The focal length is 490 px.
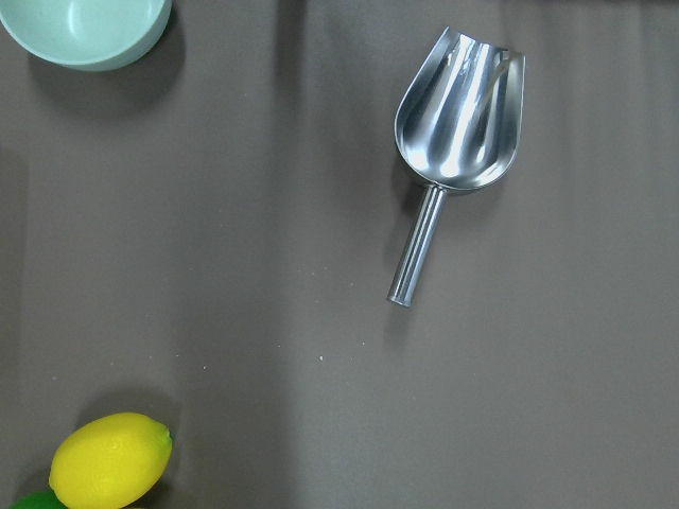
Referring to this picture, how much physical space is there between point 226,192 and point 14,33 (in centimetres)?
19.4

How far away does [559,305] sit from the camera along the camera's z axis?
1.359 feet

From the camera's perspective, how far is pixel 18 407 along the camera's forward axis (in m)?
0.408

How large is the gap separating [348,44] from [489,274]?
0.232m

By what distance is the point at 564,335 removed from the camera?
0.413m

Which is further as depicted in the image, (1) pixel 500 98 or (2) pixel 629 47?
(2) pixel 629 47

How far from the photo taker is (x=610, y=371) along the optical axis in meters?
0.412

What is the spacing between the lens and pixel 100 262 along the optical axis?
0.414 meters

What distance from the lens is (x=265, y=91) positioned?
16.64 inches

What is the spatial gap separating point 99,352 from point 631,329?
448mm

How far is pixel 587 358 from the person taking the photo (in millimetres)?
412

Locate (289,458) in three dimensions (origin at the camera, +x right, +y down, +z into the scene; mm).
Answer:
(-43, 171, 407)

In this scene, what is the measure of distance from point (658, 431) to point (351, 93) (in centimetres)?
38.5

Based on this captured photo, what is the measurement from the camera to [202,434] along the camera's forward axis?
0.408m

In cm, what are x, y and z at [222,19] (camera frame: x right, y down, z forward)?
(-10.3, -20.3, 42.6)

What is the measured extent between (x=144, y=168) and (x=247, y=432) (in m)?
0.239

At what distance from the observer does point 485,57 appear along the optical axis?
16.18 inches

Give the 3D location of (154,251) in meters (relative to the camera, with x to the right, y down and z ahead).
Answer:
(-0.158, -0.001, 0.415)

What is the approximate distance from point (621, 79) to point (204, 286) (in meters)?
0.401
